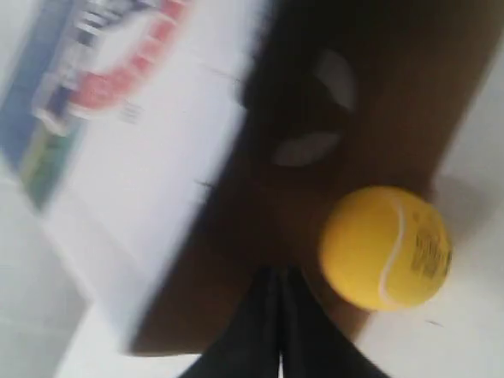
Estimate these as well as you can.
[request] From the tips of the fingers, how far forward along the approach axis is the ball at (385, 248)? Give it in cm. Return JSON.
[reply] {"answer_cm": 5.1}
[request] side-to-side offset of the ball at (385, 248) from fingertips
Give it in cm. Return JSON. Positive means left.
[reply] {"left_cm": -4.4}
